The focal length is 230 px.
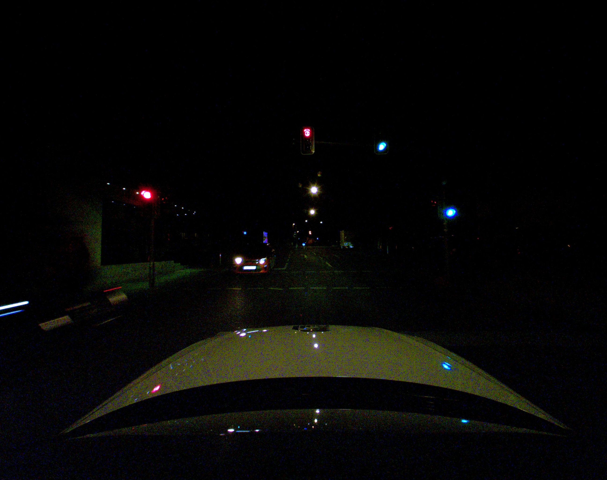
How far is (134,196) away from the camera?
8.17 m

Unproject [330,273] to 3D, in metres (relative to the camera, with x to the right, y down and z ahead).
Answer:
(1.05, 1.60, 10.56)

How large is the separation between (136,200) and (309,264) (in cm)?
945

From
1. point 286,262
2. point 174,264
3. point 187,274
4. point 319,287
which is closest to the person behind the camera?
point 319,287

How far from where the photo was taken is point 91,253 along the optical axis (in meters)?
3.62

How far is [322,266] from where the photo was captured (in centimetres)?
1366

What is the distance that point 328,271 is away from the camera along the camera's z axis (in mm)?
11421

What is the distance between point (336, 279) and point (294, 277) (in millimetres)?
1834

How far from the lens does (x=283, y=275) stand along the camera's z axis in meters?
10.3

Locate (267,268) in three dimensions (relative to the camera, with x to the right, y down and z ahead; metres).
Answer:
(-1.86, 1.34, 10.46)

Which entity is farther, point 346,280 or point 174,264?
point 174,264

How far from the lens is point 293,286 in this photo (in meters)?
7.61

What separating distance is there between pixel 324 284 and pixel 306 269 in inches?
166

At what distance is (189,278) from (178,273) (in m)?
1.50

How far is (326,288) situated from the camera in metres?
7.23

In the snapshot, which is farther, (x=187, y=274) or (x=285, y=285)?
(x=187, y=274)

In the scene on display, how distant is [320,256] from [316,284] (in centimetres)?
1412

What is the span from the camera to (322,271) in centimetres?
1140

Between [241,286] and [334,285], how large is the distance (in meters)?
3.19

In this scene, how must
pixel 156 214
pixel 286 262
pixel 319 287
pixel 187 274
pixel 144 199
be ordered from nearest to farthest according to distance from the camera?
pixel 319 287
pixel 156 214
pixel 144 199
pixel 187 274
pixel 286 262

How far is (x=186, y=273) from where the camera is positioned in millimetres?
10541

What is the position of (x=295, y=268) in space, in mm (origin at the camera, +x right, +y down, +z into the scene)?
(-718, 1667, 13131)

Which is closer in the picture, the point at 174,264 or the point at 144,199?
the point at 144,199
